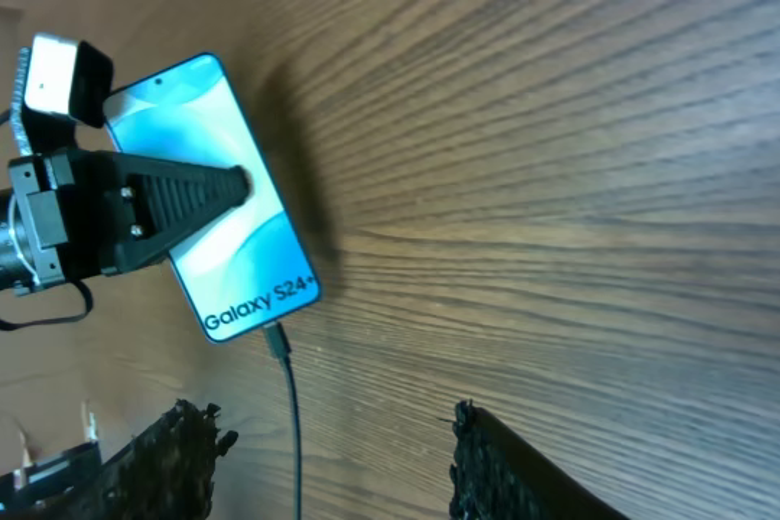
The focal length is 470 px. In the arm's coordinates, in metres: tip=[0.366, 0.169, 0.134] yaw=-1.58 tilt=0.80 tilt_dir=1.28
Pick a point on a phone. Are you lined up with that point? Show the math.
Phone: at (175, 117)
Going straight down, the gripper lands at: (585, 286)
Gap right in the picture ≈ -0.210 m
Gap up in the picture ≈ 0.073 m
Picture right, in the arm's axes = (cos(yaw), sin(yaw)) = (cos(-1.58), sin(-1.58)) = (-0.009, -1.000)
Picture up, in the arm's axes = (-sin(yaw), cos(yaw)) = (1.000, -0.009)
Move = gap right * picture right + gap up * picture up = -0.210 * (-0.009, -1.000) + 0.073 * (1.000, -0.009) = (0.075, 0.209) m
Goal = tip + move = (0.366, 0.169) + (0.075, 0.209) = (0.441, 0.378) m
Distance to move = sqrt(0.075^2 + 0.209^2) = 0.222 m
Lined up (within 0.02 m)? 0.222 >= 0.02, so no
